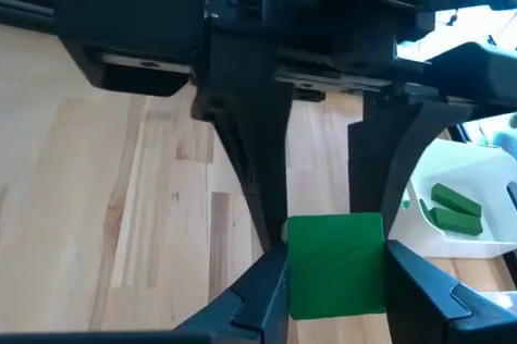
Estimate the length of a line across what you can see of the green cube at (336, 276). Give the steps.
Actual size ≈ 2.8 cm
Edges: (334, 215), (338, 315)
Size in the image = √((338 - 334)² + (315 - 215)²) = 100 px
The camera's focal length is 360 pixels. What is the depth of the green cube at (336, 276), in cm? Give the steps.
Distance from the camera = focal length · actual size / size in the image = 360 · 2.8 / 100 = 10.1 cm
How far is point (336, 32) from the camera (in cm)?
13.1
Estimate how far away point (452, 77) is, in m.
0.17
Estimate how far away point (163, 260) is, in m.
0.35
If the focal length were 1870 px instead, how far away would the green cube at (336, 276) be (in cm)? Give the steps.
Distance from the camera = focal length · actual size / size in the image = 1870 · 2.8 / 100 = 52.4 cm
